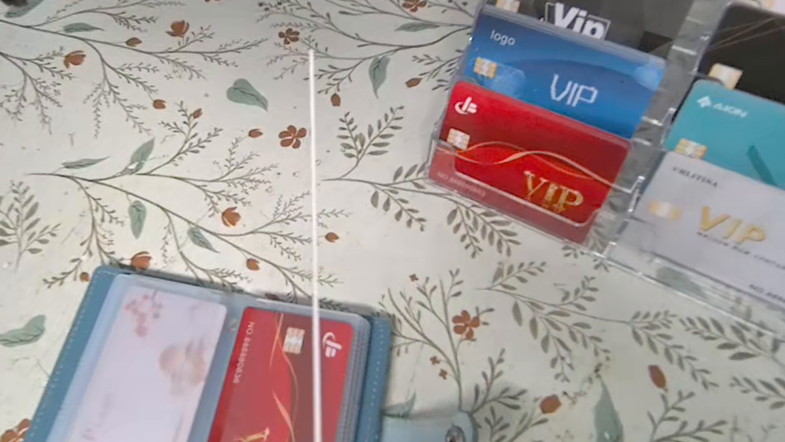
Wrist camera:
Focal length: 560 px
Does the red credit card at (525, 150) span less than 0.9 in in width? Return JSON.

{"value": false}

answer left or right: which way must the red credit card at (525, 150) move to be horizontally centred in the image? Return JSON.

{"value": "left"}

